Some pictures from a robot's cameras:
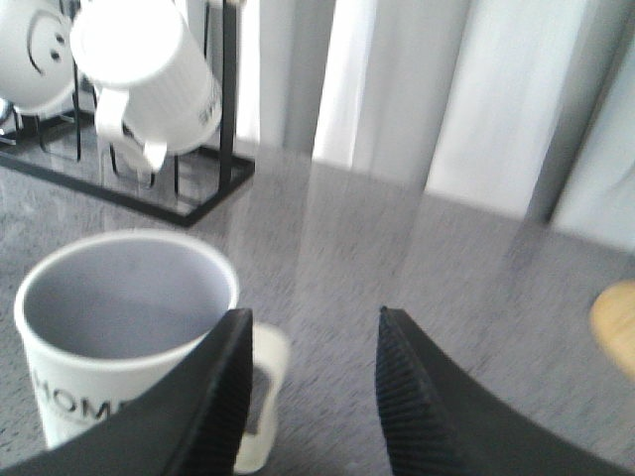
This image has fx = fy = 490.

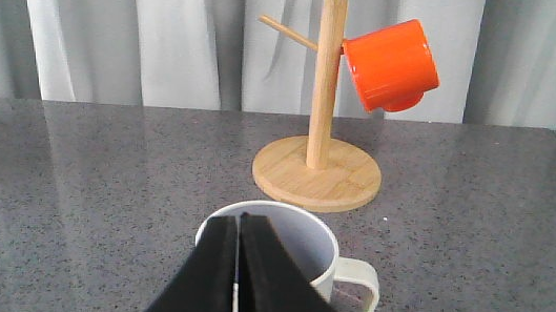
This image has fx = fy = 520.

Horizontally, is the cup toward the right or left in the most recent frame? right
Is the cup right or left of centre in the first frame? left
